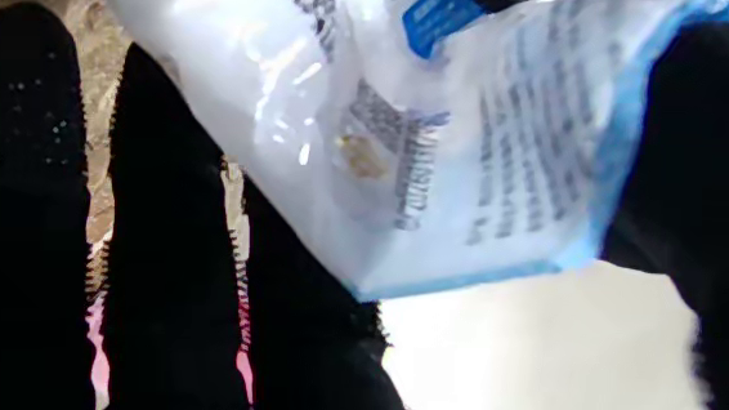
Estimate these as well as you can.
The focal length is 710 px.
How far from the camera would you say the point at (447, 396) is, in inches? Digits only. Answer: 28.2
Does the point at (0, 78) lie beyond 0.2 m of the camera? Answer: no
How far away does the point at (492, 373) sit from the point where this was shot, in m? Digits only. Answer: 0.730
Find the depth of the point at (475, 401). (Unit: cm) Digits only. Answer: 71.5
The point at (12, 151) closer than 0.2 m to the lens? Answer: yes
